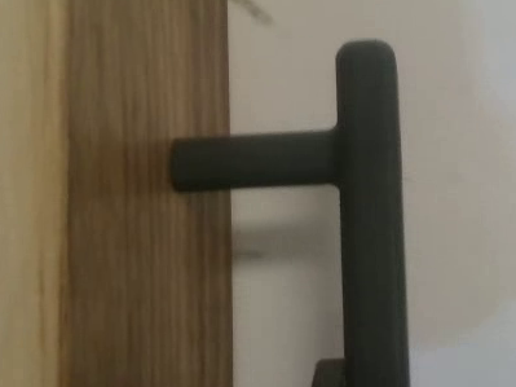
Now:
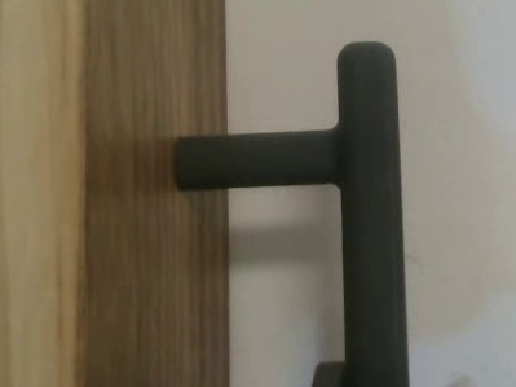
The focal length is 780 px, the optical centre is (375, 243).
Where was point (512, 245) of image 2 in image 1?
out of view
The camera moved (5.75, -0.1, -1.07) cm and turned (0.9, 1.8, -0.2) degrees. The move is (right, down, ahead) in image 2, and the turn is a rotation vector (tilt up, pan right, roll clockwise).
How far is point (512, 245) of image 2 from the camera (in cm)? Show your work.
Same point in image 1: out of view, so can't triangulate
Depth by eye ≈ 25.4 cm
